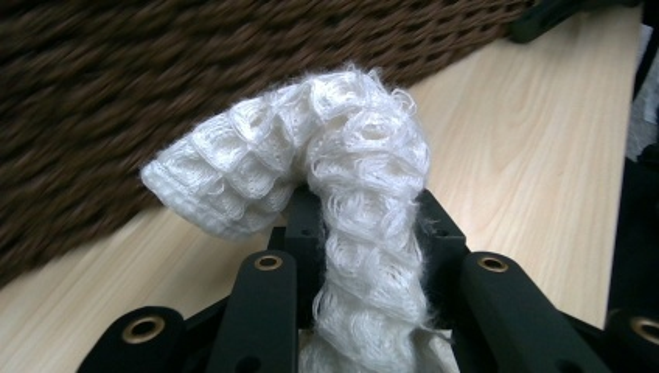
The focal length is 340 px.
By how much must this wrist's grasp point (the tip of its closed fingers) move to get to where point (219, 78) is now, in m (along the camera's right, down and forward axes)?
(-0.051, -0.048, 0.013)

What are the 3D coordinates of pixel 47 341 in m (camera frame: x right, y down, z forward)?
(-0.116, 0.064, 0.138)

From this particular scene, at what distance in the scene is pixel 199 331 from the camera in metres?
0.06

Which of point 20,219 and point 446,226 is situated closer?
point 446,226

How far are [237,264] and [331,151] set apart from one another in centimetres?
10.7

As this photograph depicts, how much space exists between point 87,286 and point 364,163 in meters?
0.15

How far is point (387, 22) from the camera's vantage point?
15.9 cm

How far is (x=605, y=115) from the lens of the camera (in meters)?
0.23

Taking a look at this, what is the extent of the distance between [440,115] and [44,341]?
0.752 ft

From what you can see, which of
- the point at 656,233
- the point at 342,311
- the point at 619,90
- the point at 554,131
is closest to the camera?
the point at 342,311

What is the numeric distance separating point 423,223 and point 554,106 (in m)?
0.21

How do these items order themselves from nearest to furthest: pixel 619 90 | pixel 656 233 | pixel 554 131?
pixel 554 131 → pixel 619 90 → pixel 656 233

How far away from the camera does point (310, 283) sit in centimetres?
7.4

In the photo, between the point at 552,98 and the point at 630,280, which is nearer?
the point at 552,98

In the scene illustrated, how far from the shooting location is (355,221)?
69 mm

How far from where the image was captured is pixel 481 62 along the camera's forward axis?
24.0cm

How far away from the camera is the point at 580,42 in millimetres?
261

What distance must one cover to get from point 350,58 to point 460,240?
116mm

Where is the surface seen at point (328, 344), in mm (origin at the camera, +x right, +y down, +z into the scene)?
(0, 34, 72)

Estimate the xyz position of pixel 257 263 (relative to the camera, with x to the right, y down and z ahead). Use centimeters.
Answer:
(-1.4, 1.5, 6.7)

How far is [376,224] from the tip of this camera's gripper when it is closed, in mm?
45

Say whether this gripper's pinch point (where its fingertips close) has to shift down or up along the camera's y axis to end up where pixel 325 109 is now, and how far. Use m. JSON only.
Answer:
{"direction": "up", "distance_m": 0.024}

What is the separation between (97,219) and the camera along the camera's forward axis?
0.15m

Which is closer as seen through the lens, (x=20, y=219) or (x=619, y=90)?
(x=20, y=219)

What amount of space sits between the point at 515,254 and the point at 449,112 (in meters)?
0.09

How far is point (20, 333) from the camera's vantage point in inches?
5.46

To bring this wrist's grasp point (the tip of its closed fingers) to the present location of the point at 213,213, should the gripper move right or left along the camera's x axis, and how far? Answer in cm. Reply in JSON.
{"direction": "left", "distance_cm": 4.0}
